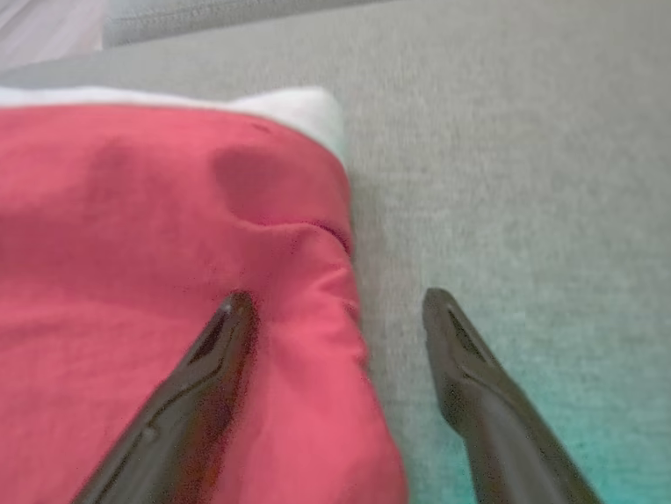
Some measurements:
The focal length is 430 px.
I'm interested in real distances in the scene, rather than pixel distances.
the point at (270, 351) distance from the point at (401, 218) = 5.9 cm.
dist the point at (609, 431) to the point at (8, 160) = 14.4 cm.
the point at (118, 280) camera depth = 9.5 cm.
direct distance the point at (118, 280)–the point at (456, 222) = 9.1 cm.
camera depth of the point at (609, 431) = 8.9 cm.
